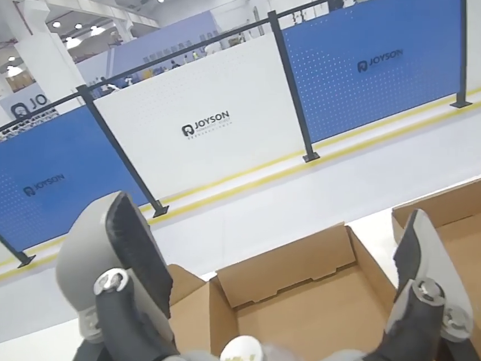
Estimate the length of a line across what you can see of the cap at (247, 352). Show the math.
Real size: about 2.8 cm
Opposite edges: (226, 345), (267, 360)
Size in the image = sqrt((267 - 226)^2 + (360 - 345)^2) = 44 px
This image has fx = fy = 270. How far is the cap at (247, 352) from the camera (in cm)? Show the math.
Depth = focal length * real size / size in the image = 270 * 2.8 / 44 = 17.2 cm
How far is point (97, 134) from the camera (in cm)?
212.1
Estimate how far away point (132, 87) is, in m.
1.997
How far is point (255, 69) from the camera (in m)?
2.064
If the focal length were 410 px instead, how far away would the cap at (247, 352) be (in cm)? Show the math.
Depth = focal length * real size / size in the image = 410 * 2.8 / 44 = 26.1 cm
